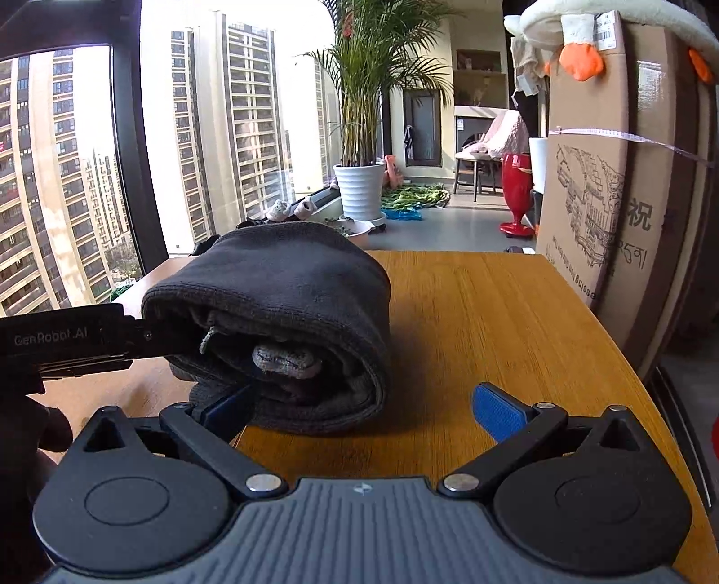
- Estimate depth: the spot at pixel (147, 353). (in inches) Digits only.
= 5.1
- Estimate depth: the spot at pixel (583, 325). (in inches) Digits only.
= 9.5
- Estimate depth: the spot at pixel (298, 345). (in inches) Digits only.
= 6.1
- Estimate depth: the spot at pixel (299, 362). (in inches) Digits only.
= 5.9
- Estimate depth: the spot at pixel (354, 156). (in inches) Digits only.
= 73.3
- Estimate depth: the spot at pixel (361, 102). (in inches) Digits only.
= 66.8
